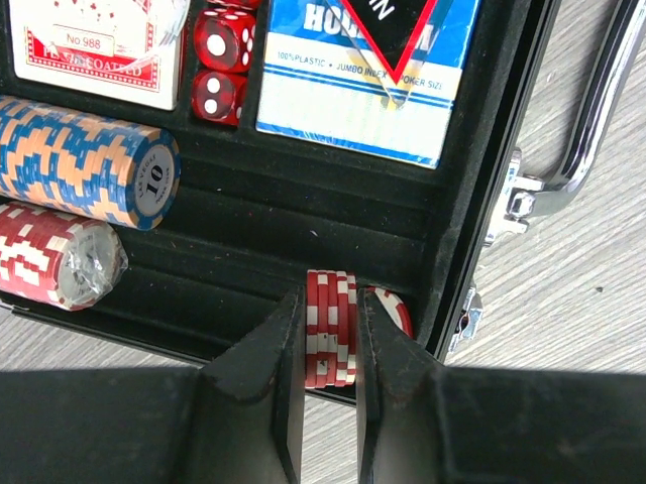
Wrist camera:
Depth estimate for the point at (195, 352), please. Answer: Approximately 19 cm.
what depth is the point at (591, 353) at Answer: Approximately 19 cm.
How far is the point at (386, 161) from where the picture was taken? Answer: Approximately 15 cm.
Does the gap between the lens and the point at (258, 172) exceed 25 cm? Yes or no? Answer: No.
